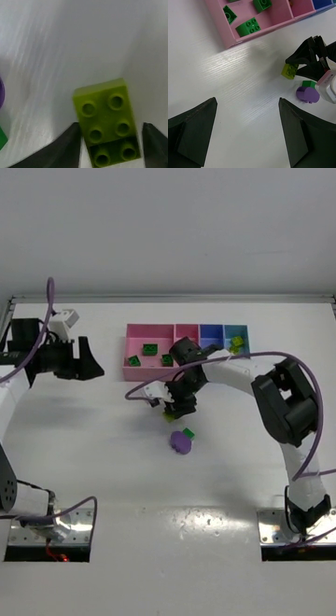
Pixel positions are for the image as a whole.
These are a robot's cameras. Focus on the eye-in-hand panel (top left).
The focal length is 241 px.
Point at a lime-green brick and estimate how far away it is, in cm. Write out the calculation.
Location: (105, 119)
Edge pixels: (97, 84), (116, 163)
Size in the image = √((116 − 97)² + (163 − 84)²) = 81 px
Actual size ≈ 4.7 cm
Depth = focal length × actual size / size in the image = 241 × 4.7 / 81 = 14.0 cm
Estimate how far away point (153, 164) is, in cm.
11.6
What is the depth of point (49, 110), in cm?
15.0
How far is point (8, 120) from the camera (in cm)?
15.0
